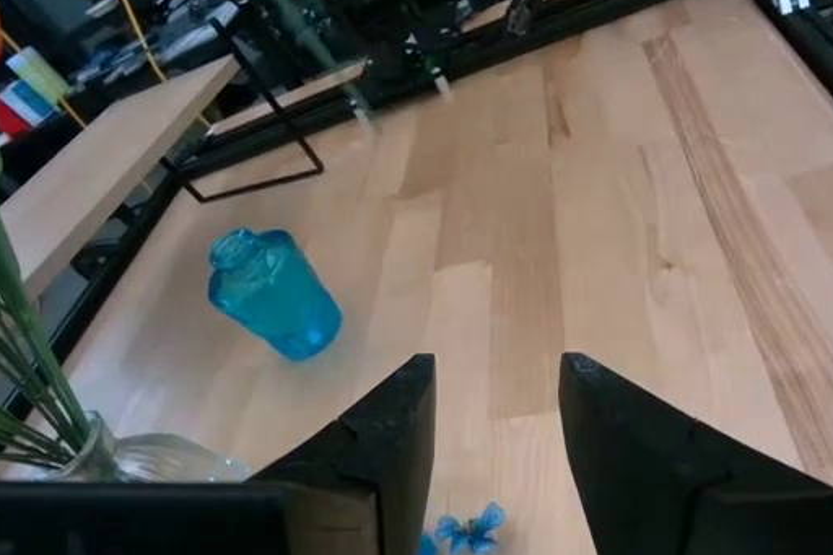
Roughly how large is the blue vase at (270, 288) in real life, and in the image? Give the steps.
Physical size ≈ 10.4 cm
Endpoints: (221, 239), (326, 344)
Apparent size = √((326 - 221)² + (344 - 239)²) = 148 px
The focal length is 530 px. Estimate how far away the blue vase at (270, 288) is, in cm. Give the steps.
Distance from the camera = focal length · physical size / apparent size = 530 · 10.4 / 148 = 37.2 cm
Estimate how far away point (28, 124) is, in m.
2.029
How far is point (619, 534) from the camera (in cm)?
7.9
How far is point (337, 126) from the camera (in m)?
0.664
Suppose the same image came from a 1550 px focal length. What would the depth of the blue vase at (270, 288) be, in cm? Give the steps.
Distance from the camera = focal length · physical size / apparent size = 1550 · 10.4 / 148 = 108.9 cm
